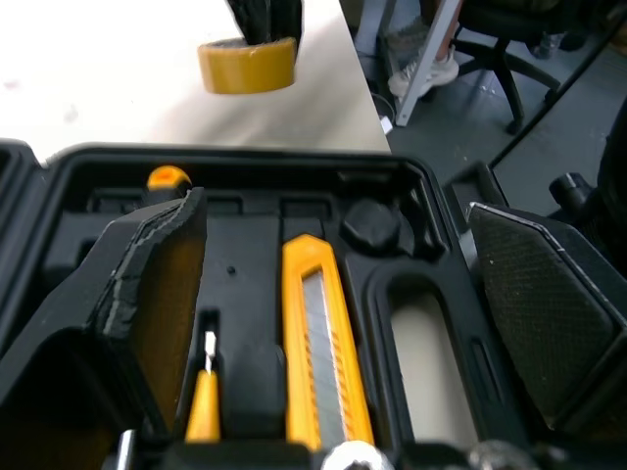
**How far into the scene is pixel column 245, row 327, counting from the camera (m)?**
0.153

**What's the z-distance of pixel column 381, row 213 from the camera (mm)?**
210

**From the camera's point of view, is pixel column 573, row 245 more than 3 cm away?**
yep

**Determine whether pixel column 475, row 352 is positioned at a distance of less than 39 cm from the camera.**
yep

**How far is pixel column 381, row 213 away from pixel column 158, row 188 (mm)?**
117

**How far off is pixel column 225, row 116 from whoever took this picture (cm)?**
27.8

